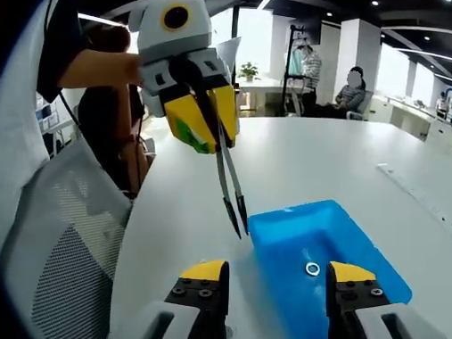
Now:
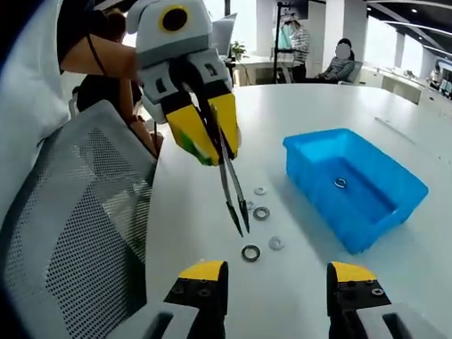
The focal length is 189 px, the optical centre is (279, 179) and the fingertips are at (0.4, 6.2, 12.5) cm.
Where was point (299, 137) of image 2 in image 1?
[269, 216]
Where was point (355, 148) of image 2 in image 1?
[338, 224]
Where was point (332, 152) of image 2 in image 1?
[312, 226]
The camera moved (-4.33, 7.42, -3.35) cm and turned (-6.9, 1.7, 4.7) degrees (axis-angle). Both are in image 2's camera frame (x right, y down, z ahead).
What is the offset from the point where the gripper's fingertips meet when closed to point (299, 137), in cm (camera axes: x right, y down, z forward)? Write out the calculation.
In image 1: (269, 216)
Lens distortion: small
With the camera's turn undone = (269, 216) rotated by (6.9, -1.7, -4.7) degrees = (266, 194)
Disparity in y = 194 - 137 = 57 px
Pixels from centre = 194 - 179 = 15 px
Depth = (focal length * move down - pixels from centre * move ahead) / disparity = (189 * 7.42 - 15 * (-3.35)) / 57 = (1402.38 - (-50.25)) / 57 = 1452.63 / 57 = 25.5 cm
Right of the camera = (x - centre x) * depth / focal length = (299 - 279) * 25.5 / 189 = 2.7 cm
Down from the camera = (y - centre y) * depth / focal length = (137 - 179) * 25.5 / 189 = -5.7 cm
From the fingertips = (right, down, depth) - fingertips = (2.7, -5.7, 25.5) - (0.4, 6.2, 12.5) = (2.3, -11.9, 13.0) cm
Is that point where the fingertips would close? no
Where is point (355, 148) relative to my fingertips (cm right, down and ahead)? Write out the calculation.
In image 1: (338, 224)
Lens distortion: too large to triangulate
Estimated depth ≈ 27.5 cm
Right of the camera ≈ 11.7 cm
Down from the camera ≈ -4.8 cm
From the fingertips = (right, down, depth) - fingertips = (11.7, -4.8, 27.5) - (0.4, 6.2, 12.5) = (11.3, -11.0, 15.0) cm
Is that point where the fingertips would close? no
